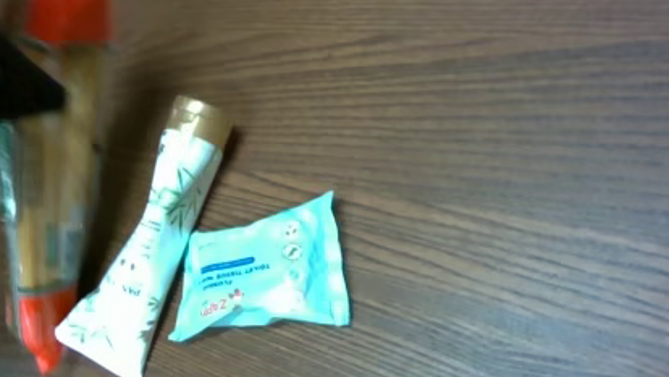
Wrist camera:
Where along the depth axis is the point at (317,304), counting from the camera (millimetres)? 323 mm
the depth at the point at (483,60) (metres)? 0.365 m
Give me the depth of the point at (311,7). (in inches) 17.1 in
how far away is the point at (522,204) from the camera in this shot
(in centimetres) 32.4 cm
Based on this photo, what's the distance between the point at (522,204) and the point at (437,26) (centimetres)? 14.4 cm
